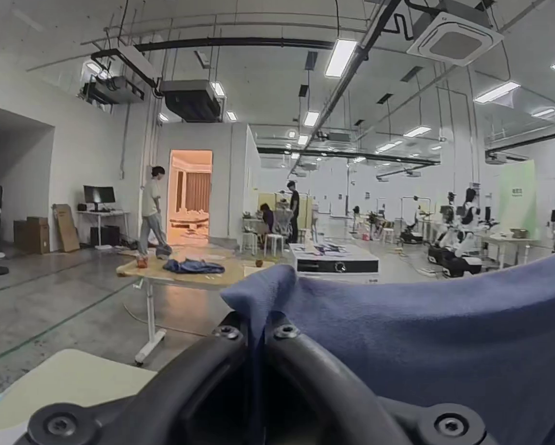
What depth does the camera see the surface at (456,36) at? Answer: 2.37 metres.
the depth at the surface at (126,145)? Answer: 5.67 metres.
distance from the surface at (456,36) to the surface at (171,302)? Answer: 4.74 metres.
